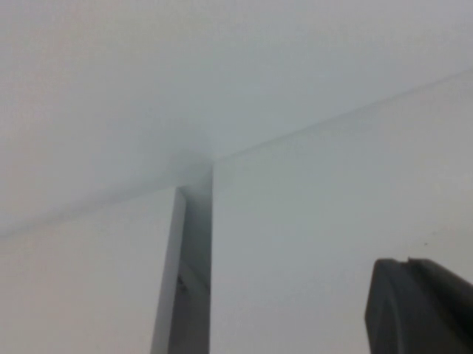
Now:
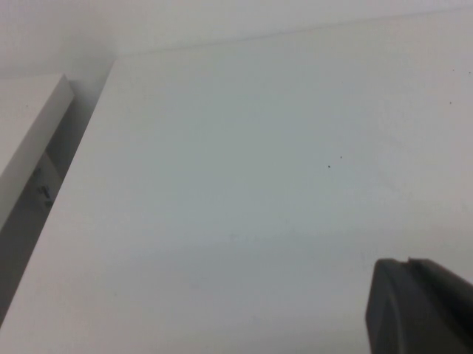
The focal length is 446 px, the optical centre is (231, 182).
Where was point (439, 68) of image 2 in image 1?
out of view
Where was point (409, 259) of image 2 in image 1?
on the gripper
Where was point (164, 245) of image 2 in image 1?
out of view
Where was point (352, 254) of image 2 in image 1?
hidden
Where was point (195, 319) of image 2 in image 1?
out of view
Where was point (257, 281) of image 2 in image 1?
out of view
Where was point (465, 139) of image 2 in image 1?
out of view
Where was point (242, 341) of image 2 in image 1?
out of view
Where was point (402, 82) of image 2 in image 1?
[448, 160]
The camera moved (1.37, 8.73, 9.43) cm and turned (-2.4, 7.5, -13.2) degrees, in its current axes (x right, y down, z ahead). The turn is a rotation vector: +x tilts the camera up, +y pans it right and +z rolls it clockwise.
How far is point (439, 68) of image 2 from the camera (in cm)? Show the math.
Match in image 1: out of view, so can't triangulate
Estimated depth ~ 39.6 cm
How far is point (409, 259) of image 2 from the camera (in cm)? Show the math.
Match in image 1: it moves with the camera, so can't triangulate
Estimated depth ~ 24.2 cm
